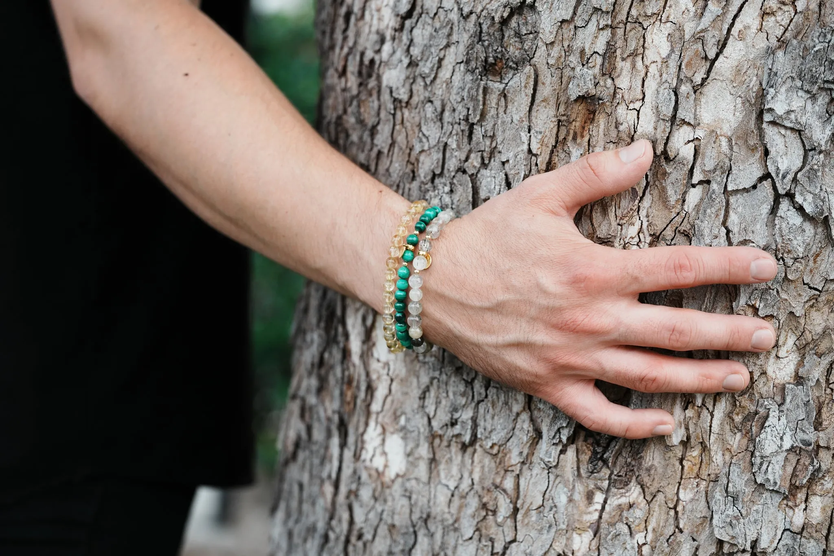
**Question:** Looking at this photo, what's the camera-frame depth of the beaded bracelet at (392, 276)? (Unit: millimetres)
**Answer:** Estimated at 427 millimetres.

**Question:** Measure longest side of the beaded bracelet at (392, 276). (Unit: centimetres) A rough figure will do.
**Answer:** It measures roughly 8 centimetres.

